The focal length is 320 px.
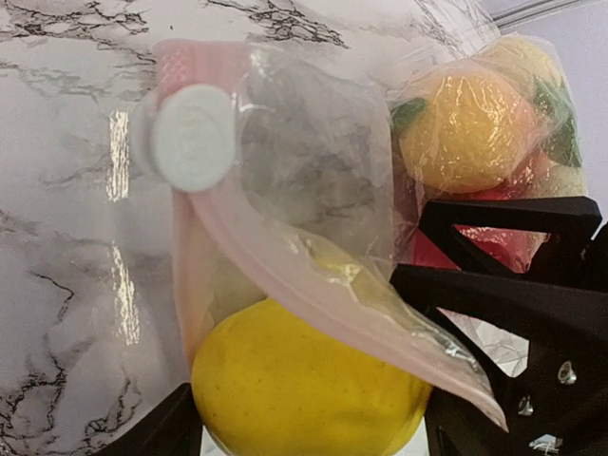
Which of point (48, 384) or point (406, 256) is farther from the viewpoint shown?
point (406, 256)

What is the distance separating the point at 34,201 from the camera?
0.076 meters

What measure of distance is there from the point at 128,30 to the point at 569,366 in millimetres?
193

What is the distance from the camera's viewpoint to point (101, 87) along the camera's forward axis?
9.0cm

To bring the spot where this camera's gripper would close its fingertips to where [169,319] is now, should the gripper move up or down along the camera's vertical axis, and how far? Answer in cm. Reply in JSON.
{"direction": "up", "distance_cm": 2.3}

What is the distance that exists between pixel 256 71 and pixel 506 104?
123 mm

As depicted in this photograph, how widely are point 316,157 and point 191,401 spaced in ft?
0.385

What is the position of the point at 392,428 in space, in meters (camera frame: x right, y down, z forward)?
(0.023, 0.053, 0.075)

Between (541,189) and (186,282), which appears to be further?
(541,189)

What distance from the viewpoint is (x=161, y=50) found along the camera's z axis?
4.13 inches

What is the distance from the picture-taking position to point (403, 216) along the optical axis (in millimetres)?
173

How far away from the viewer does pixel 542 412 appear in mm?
73

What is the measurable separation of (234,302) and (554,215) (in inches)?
5.21

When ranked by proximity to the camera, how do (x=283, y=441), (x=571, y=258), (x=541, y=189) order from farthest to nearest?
(x=541, y=189) → (x=571, y=258) → (x=283, y=441)

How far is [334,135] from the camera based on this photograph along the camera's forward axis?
0.159 meters

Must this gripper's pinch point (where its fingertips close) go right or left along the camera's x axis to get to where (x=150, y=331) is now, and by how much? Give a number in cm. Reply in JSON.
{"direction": "left", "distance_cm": 5.6}

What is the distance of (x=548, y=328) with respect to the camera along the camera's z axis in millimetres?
65

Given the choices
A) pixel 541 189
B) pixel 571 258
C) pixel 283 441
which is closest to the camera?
pixel 283 441

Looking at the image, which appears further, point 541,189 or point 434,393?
point 541,189

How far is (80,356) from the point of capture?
0.081 metres

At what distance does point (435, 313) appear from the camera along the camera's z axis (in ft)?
0.324

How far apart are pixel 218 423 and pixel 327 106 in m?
0.149

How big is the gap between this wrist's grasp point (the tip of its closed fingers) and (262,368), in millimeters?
28

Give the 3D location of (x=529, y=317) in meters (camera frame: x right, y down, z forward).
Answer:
(0.058, 0.022, 0.069)

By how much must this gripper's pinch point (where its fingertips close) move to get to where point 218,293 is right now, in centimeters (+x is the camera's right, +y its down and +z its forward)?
(-3.5, -3.1, 2.3)

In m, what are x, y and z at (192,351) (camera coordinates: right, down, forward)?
(-0.043, 0.043, 0.107)

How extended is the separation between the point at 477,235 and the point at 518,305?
7.6cm
